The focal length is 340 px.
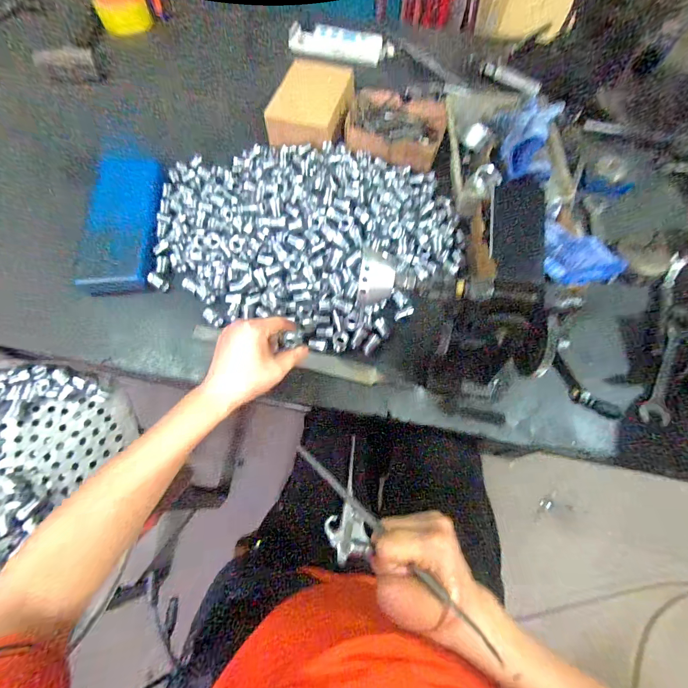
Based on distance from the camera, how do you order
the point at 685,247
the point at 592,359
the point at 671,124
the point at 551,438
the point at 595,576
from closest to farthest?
the point at 551,438, the point at 592,359, the point at 685,247, the point at 671,124, the point at 595,576

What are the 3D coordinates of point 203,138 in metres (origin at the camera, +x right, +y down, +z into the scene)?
(-0.310, -0.453, 0.751)

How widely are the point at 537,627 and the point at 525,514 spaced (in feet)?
0.94

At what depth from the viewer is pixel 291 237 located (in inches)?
18.21

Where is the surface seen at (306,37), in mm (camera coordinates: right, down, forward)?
(-83, -681, 757)

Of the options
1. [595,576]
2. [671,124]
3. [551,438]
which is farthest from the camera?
[595,576]

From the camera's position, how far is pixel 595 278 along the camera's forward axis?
0.46 meters

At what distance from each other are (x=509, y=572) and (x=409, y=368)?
943 mm

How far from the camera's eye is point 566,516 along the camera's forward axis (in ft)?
3.11

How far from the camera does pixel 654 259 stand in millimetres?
510

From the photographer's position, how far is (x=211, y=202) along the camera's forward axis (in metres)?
0.53

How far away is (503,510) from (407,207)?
3.131 ft

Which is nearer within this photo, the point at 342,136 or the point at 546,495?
the point at 342,136

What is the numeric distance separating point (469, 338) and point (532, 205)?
0.741ft

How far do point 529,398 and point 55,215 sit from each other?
79.1cm

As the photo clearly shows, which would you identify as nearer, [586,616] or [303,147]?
[303,147]

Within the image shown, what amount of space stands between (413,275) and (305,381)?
218mm

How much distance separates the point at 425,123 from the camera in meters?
0.63

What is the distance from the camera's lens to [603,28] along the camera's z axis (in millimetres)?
714

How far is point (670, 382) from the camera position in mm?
466

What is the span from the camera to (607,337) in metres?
0.47

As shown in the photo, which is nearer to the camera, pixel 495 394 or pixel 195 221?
pixel 495 394

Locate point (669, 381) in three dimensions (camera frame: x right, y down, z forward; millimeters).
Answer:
(447, 51, 468)
